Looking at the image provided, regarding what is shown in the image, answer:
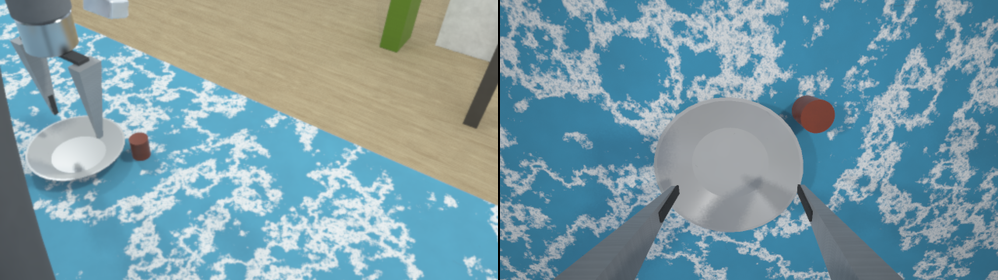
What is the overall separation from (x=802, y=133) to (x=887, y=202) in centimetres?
14.0

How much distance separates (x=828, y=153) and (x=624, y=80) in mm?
218

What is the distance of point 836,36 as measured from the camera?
186 mm

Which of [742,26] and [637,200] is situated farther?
[637,200]

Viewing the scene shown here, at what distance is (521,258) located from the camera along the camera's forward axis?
0.255 meters

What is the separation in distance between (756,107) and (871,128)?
0.415ft

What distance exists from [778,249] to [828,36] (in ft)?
0.825

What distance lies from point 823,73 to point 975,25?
142 mm

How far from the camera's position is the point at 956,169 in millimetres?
232

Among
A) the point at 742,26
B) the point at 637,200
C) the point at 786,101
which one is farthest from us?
the point at 637,200

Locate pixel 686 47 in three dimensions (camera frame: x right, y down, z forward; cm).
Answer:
(-5.7, -8.4, 18.5)

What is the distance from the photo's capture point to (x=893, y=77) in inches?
7.81

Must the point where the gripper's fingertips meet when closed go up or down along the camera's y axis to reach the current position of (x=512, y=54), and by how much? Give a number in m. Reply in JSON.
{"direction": "up", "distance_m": 0.116}

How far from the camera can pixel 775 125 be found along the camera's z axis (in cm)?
19.2

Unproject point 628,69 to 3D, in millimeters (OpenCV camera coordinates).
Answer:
(-113, -66, 190)

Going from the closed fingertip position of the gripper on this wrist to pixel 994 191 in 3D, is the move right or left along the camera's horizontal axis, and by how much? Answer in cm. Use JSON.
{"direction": "right", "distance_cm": 30.2}

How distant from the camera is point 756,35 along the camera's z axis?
184 millimetres

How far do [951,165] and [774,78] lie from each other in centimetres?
22.5

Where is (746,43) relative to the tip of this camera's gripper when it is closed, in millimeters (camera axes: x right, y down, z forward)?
(7, -127, 24)

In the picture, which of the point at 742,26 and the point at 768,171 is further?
the point at 768,171

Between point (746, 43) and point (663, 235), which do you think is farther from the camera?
point (663, 235)

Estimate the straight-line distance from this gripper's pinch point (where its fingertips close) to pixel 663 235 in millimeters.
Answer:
153

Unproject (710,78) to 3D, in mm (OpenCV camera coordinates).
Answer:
(-37, -58, 194)

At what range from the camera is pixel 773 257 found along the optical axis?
0.873ft

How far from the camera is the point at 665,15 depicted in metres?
0.177

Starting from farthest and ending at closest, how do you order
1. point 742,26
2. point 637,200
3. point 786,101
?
point 637,200, point 786,101, point 742,26

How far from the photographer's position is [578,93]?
19.5 centimetres
